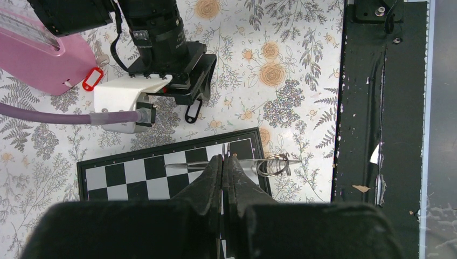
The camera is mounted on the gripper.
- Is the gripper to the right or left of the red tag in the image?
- right
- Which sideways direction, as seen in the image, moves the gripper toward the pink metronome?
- left
